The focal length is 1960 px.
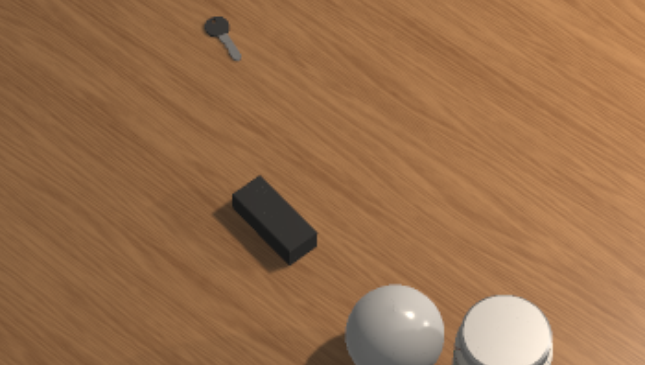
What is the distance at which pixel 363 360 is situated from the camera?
135.5 centimetres

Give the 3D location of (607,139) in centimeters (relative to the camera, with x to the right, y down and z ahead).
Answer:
(22.1, -3.4, 151.3)

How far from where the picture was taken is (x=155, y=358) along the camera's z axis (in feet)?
4.61

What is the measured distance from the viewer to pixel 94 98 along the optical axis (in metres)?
1.53

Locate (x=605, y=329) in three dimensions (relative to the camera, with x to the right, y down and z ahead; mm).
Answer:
(206, 107, 1420)

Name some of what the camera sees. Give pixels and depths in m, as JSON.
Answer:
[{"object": "ball", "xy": [395, 334], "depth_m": 1.341}, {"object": "box", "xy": [275, 220], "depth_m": 1.445}]

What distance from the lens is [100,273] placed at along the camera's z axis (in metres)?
1.44

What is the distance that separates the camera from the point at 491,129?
4.976ft

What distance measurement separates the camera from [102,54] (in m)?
1.55

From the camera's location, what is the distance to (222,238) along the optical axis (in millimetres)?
1461

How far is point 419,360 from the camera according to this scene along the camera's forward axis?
4.428ft
